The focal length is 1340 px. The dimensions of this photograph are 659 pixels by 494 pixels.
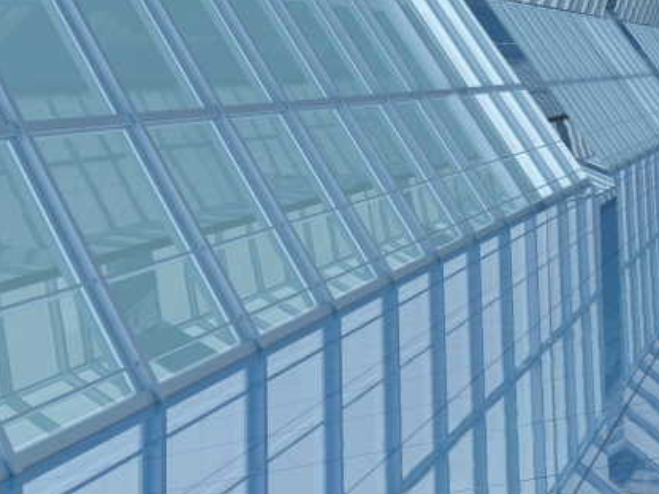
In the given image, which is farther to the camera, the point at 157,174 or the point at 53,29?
the point at 53,29

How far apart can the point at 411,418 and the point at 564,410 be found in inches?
39.0

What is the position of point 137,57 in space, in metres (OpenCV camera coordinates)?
(-5.20, -4.98, 36.96)

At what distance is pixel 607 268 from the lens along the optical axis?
459 inches

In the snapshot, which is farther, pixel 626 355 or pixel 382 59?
pixel 382 59

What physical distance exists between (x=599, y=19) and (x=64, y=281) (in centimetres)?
1781

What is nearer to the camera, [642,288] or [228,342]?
[642,288]

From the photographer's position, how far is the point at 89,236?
1492 inches

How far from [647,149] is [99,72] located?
28145 millimetres

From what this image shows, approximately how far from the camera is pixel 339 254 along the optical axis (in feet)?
109

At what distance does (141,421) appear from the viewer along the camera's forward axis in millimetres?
9671

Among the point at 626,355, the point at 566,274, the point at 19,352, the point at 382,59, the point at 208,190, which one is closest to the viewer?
the point at 626,355

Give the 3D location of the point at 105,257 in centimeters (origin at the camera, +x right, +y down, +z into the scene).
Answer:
(-603, 31, 3752)

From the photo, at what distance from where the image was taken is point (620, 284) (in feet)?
34.1

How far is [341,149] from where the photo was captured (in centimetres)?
3448

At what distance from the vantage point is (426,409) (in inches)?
287

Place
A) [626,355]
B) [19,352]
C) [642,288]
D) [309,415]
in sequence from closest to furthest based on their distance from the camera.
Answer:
[626,355] < [309,415] < [642,288] < [19,352]

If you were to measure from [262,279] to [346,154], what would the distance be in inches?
144

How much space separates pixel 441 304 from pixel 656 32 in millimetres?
50610

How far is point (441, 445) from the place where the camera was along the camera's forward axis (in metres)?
6.29

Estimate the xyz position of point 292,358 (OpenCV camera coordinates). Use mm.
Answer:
(-306, 808, 11122)

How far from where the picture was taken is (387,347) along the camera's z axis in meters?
10.2

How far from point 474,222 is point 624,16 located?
16287mm
